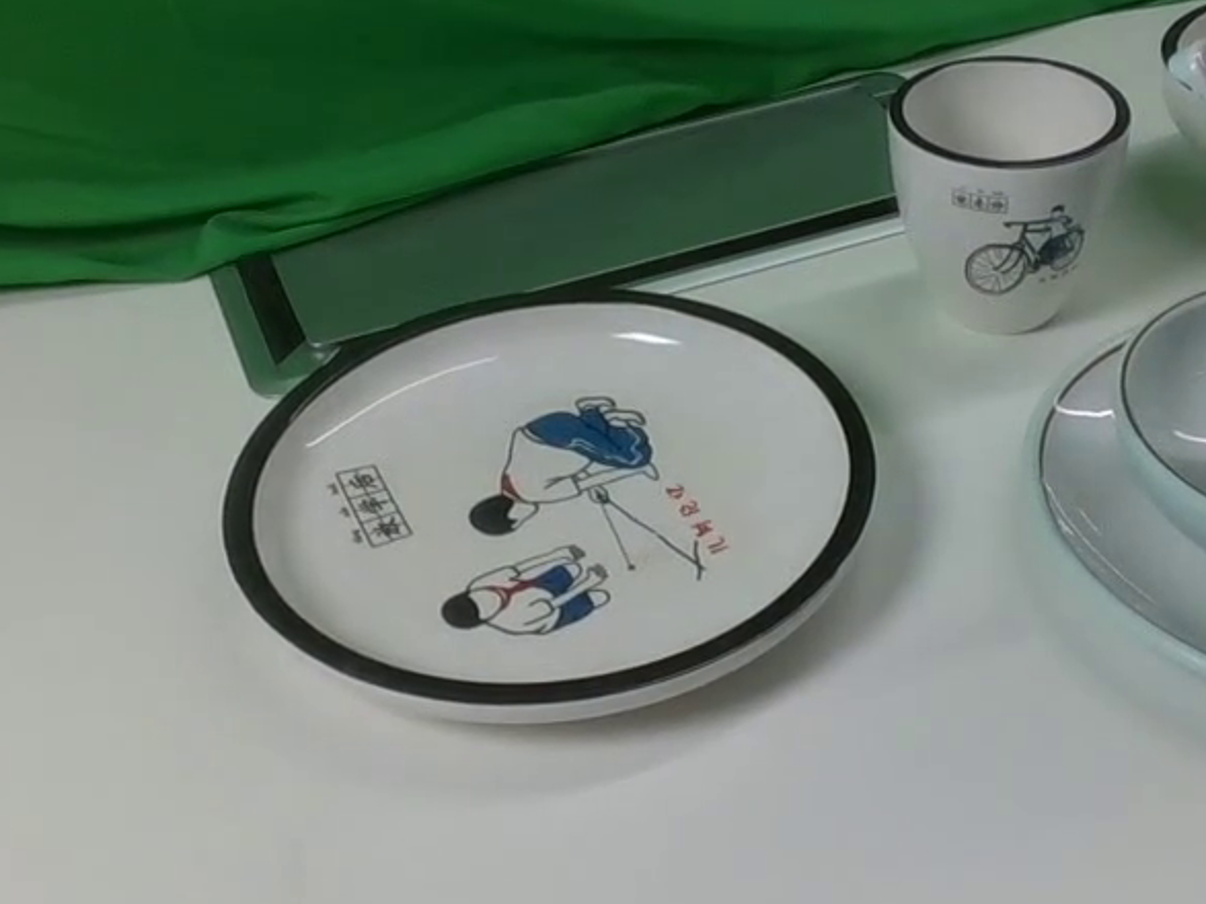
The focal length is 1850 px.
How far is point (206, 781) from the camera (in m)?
0.479
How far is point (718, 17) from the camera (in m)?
0.754
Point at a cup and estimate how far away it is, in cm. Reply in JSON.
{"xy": [1005, 122], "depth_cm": 62.4}
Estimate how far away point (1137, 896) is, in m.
0.435
